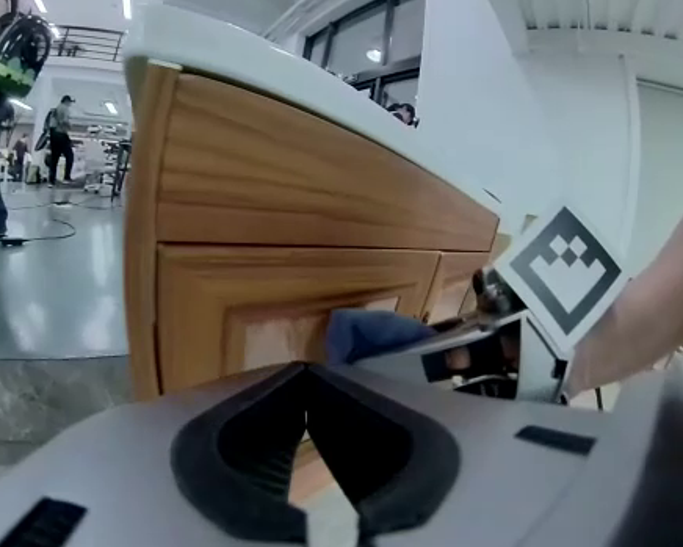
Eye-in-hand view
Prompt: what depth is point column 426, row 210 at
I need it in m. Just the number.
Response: 0.217

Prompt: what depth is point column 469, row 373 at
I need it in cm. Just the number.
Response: 14.7

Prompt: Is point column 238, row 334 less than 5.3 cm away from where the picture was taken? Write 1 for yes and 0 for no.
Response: 0

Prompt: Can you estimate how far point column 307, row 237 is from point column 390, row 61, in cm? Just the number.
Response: 440.3

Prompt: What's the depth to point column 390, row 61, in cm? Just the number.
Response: 293.9

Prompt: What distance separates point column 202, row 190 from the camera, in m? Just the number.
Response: 0.083

